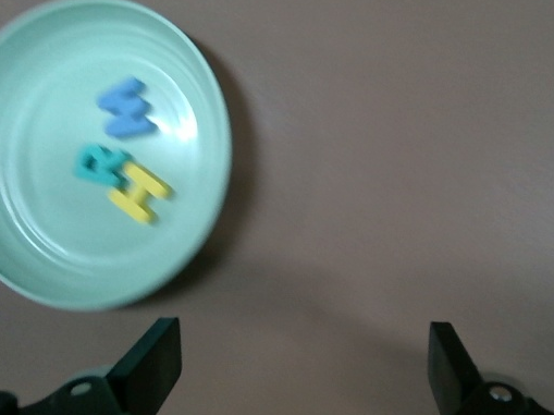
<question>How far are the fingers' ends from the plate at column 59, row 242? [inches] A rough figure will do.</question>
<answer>approx 9 inches</answer>
